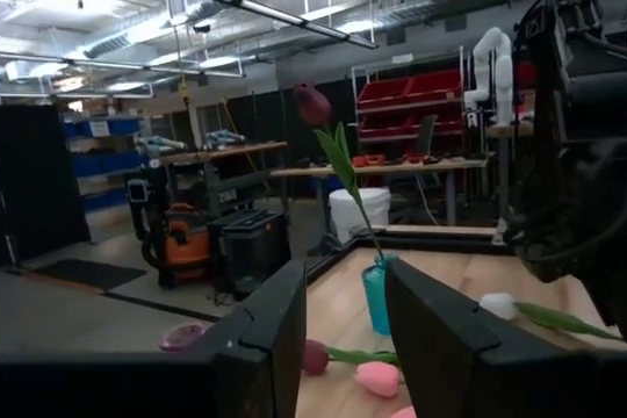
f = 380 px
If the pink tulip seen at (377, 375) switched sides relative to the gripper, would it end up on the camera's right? no
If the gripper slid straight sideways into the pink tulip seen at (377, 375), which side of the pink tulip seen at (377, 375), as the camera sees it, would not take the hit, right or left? right
